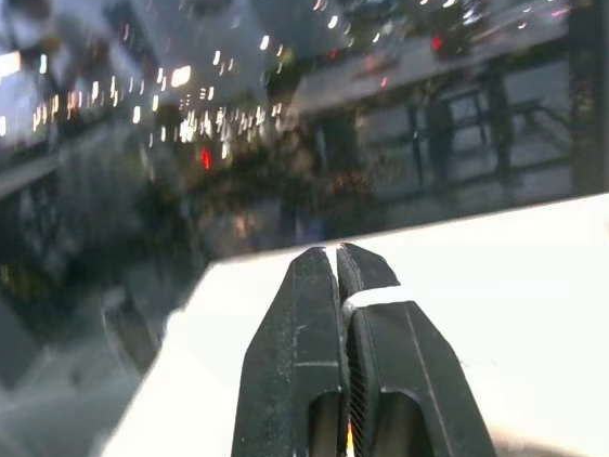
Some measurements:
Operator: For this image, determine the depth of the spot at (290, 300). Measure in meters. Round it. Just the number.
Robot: 0.08
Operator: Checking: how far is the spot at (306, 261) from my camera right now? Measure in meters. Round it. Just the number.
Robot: 0.09
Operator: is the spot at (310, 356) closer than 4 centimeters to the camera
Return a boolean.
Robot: False
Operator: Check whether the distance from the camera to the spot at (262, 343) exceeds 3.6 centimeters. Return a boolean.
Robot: True
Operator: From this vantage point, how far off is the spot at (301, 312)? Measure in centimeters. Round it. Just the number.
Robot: 7
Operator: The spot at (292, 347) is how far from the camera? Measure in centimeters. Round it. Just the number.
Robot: 7
